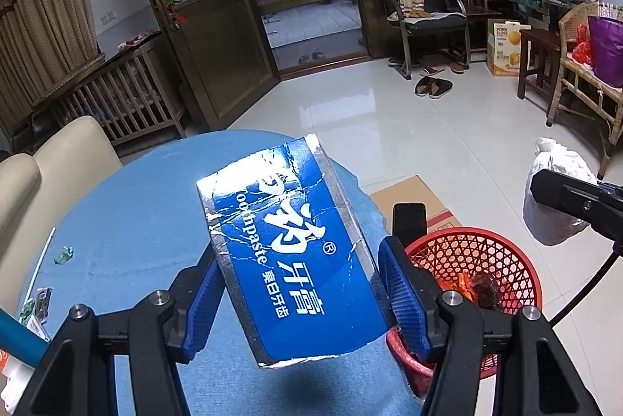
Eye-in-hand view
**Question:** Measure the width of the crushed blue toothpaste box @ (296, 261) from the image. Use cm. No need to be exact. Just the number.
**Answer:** 6

